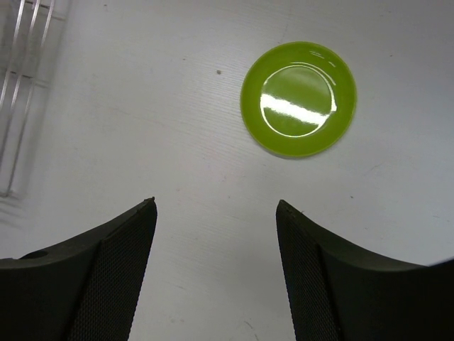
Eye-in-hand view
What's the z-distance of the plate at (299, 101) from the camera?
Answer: About 379 mm.
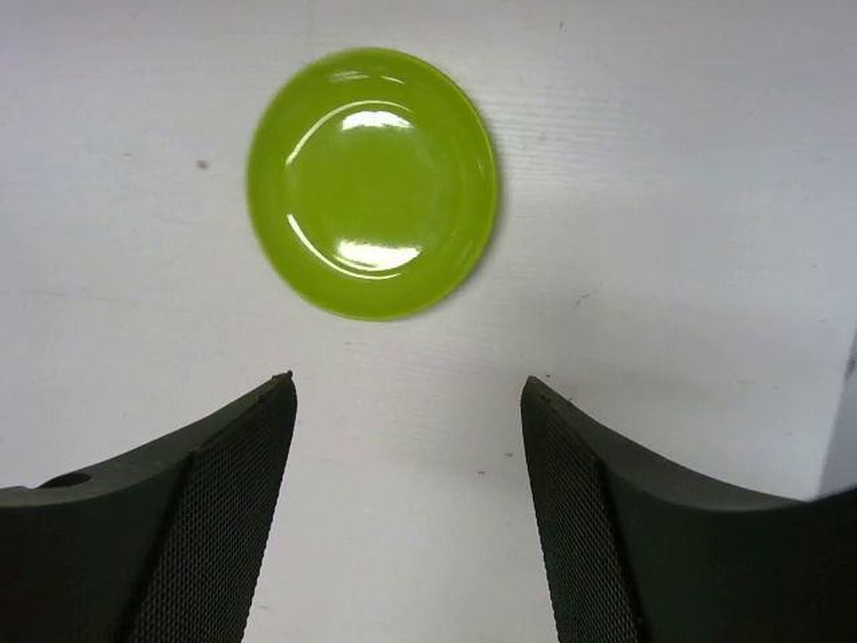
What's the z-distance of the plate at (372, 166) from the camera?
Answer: About 308 mm.
